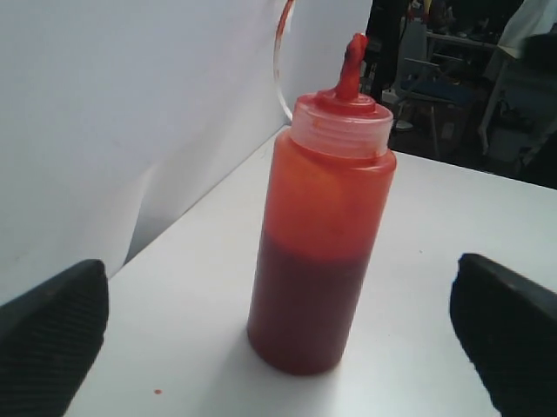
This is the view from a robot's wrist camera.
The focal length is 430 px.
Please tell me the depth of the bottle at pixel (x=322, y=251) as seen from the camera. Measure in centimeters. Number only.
23.3

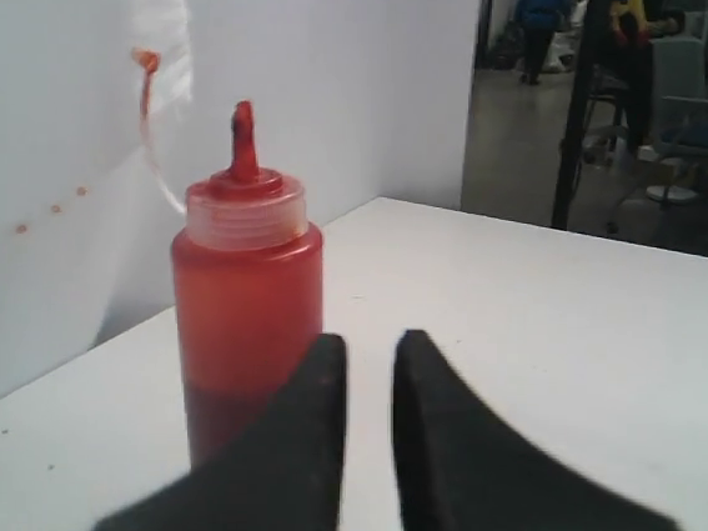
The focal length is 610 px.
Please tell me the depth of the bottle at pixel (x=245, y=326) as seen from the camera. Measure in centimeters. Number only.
27.5

